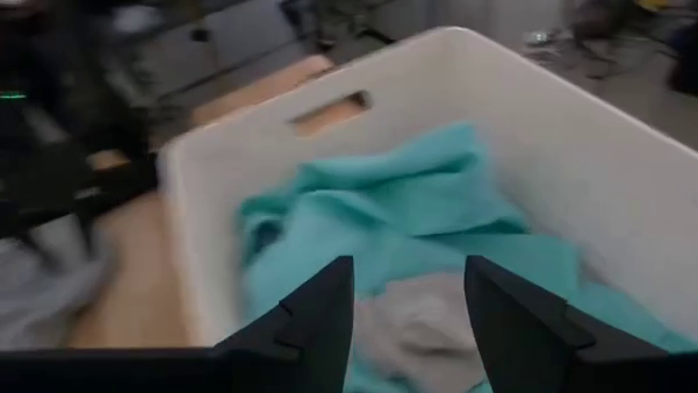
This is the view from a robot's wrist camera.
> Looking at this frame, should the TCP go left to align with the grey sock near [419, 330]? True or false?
False
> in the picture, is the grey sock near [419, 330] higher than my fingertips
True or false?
False.
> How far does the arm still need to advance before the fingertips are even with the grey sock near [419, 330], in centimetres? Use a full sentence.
Looking down the gripper's axis, the fingertips are behind the grey sock near [419, 330] by 17.2 centimetres.
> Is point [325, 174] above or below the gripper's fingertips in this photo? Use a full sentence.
In the photo, point [325, 174] is above the gripper's fingertips.
